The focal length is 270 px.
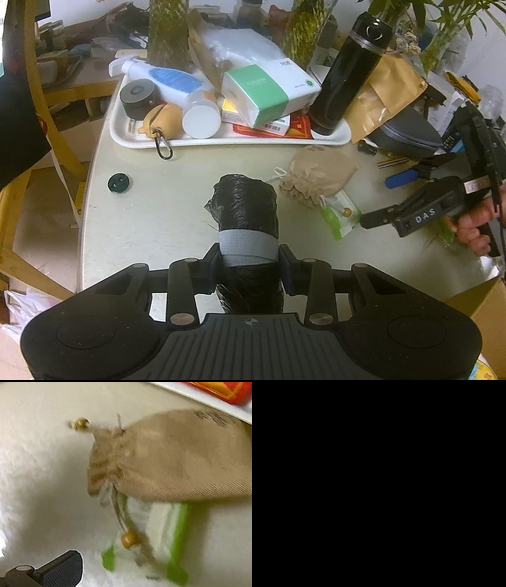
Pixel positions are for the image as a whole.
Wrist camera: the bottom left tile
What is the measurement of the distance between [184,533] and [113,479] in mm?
65

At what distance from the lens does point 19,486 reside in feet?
0.865

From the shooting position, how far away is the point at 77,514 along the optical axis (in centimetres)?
23.7

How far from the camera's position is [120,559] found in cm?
19.9

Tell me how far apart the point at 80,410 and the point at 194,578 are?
196 millimetres

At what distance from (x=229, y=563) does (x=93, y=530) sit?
11.3 centimetres

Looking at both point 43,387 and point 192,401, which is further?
point 43,387

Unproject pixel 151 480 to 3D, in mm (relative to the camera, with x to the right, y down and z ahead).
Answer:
(18, -3, 195)

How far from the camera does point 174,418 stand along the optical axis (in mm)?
219

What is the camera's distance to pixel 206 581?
0.192m

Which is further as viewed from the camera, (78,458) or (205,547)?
(78,458)

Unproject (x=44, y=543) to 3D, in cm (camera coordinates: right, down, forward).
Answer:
(-7.3, 5.1, 23.5)

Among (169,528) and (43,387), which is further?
(43,387)

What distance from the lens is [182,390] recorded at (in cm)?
23.8

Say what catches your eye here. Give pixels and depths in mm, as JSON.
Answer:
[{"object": "burlap pouch", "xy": [177, 457], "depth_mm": 199}, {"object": "green-edged packet", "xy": [156, 530], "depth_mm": 191}]

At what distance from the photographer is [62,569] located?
0.112 metres

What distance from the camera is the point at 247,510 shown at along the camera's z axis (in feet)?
0.668

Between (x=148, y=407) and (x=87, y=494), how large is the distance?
10.1 cm
